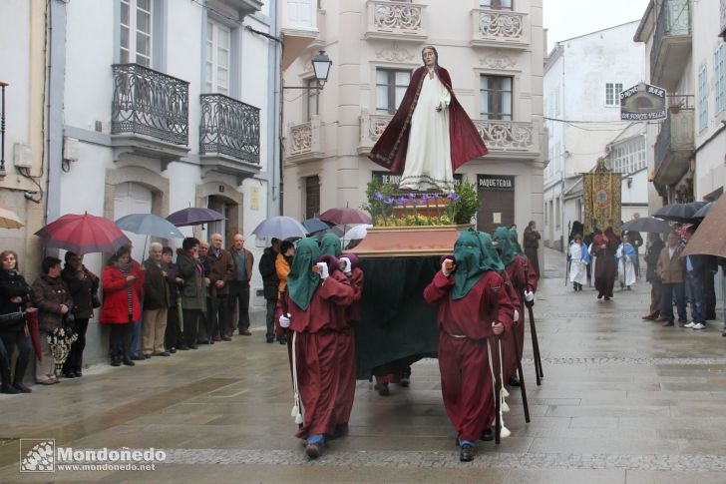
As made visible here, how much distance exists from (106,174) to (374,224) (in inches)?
238

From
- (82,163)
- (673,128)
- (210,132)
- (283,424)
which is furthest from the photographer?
(673,128)

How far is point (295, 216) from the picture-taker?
100 feet

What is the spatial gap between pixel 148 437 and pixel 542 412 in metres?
3.73

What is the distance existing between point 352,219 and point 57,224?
7498 mm

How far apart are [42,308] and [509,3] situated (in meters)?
22.9

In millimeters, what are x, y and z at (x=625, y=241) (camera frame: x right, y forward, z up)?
(7550, 24984, 29)

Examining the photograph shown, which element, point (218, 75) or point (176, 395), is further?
point (218, 75)

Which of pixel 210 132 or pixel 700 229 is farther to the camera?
pixel 210 132

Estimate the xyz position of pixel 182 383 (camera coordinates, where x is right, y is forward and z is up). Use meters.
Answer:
(-2.28, 11.02, -1.79)

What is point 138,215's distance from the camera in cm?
1332

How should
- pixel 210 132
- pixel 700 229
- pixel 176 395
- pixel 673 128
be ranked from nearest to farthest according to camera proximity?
pixel 700 229 < pixel 176 395 < pixel 210 132 < pixel 673 128

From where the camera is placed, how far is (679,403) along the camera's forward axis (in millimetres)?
8594

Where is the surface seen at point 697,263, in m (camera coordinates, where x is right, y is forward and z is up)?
(5.84, 15.18, -0.38)

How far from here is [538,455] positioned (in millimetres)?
6805

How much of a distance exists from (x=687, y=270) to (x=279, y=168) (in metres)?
8.96

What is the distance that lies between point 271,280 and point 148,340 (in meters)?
2.77

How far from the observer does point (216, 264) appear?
15.3m

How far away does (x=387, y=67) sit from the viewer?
1132 inches

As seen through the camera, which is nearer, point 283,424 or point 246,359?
point 283,424

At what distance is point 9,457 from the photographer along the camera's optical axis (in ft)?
24.0

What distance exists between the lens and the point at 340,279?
7.46 metres

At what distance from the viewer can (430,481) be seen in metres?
6.23
